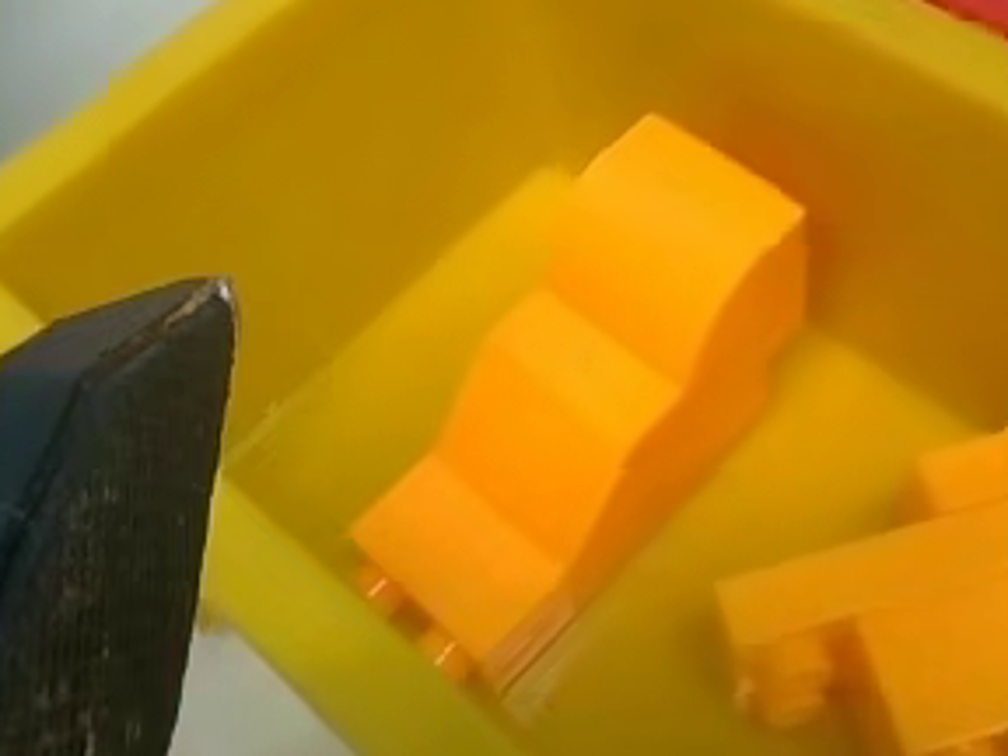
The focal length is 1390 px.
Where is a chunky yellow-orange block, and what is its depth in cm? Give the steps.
Pixel: (600, 400)
Edges: (485, 347), (694, 483)
Size in pixels = √((694 − 485)² + (483 − 347)²) = 249 px
Actual size ≈ 4.0 cm
Depth = focal length × actual size ÷ size in pixels = 1390 × 4.0 ÷ 249 = 22.3 cm
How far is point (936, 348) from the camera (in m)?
0.217
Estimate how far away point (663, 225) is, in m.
0.209
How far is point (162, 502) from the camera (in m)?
0.084
